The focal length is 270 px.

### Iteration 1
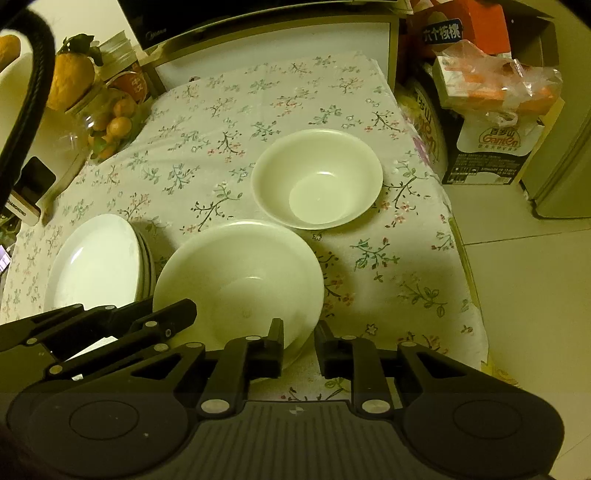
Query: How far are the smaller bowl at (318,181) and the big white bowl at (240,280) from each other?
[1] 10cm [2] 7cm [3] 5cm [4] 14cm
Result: 4
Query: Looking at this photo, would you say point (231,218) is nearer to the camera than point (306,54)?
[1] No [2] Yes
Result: 2

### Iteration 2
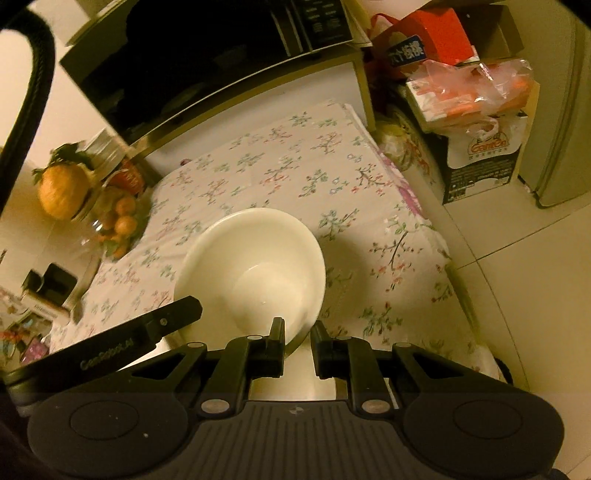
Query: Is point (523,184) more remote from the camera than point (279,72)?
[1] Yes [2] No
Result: 1
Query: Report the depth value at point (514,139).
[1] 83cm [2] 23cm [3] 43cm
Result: 3
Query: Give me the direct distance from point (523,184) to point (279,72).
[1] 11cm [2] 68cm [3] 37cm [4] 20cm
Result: 2
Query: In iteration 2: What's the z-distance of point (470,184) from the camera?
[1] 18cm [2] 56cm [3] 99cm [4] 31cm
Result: 2
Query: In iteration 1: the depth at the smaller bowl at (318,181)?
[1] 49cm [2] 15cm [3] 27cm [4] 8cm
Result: 3
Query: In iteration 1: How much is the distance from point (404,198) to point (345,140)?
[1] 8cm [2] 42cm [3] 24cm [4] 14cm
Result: 1
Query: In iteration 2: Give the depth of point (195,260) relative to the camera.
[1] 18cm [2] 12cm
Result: 1
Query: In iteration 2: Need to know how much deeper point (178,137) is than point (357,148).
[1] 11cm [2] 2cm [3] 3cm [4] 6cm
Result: 1
